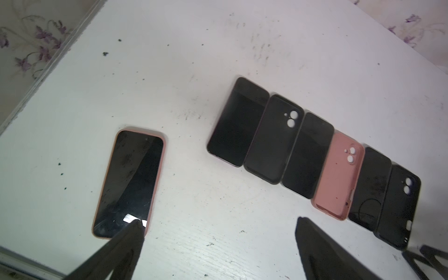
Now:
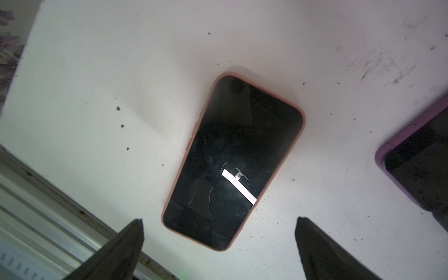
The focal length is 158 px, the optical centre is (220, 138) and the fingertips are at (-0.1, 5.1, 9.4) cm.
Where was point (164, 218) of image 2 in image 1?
[94, 229]
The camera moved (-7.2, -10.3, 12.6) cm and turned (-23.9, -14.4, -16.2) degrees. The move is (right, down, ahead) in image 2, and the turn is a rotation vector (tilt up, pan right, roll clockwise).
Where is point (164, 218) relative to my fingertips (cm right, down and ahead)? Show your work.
Same point in image 1: (94, 229)
Lens distortion: small
With the camera's turn undone = (94, 229) rotated by (23.9, 14.4, 16.2) degrees = (149, 124)
Disparity in y = 124 − 218 = -94 px
Pixels from centre = 124 − 138 = -14 px
Depth = (focal length × move down − pixels from centre × move ahead) ÷ disparity = (158 × (-10.3) − (-14) × 12.6) ÷ (-94) = (-1627.4 − (-176.4)) ÷ (-94) = -1451 ÷ (-94) = 15.4 cm
Right of the camera ≈ -5.5 cm
Down from the camera ≈ 7.3 cm
Offset = (right, down, depth) − fingertips = (-5.5, 7.3, 15.4) − (-0.1, 5.1, 9.4) = (-5.4, 2.2, 6.0) cm
If I closed now, would that point be between the fingertips? no
